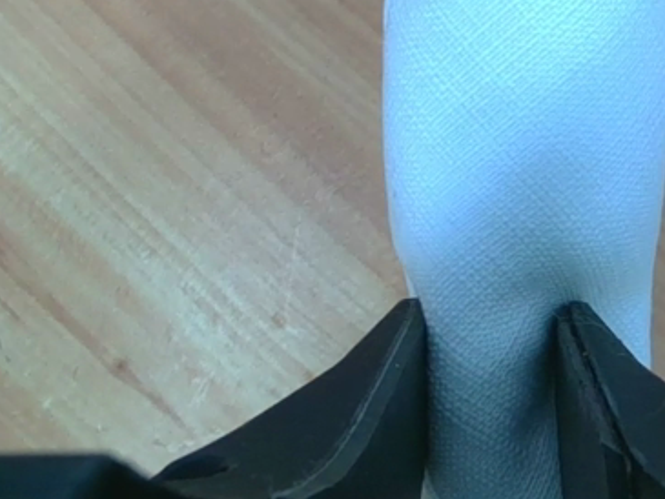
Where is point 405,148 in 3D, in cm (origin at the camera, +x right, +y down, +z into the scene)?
(1.3, -1.7, 13.5)

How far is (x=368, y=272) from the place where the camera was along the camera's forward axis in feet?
0.546

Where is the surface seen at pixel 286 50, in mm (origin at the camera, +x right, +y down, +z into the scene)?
(-9, -42, 168)

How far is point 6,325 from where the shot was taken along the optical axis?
17.4cm

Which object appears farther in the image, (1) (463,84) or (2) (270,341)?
(2) (270,341)

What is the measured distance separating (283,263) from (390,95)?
0.047 metres

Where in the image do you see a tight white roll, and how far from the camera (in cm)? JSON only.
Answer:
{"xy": [527, 68], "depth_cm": 12.3}

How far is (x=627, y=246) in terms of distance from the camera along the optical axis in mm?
130

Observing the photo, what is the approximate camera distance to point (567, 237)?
0.126 meters

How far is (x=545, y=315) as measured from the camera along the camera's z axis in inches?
5.10

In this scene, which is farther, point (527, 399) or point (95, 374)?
point (95, 374)

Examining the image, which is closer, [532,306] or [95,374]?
[532,306]

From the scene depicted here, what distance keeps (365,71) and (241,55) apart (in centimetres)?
2.6

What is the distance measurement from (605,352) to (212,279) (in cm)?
9.0

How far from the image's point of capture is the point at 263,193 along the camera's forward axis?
0.169 meters

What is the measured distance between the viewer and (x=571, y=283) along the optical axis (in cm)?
12.8

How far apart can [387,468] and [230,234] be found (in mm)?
86

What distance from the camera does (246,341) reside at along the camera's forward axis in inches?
6.66
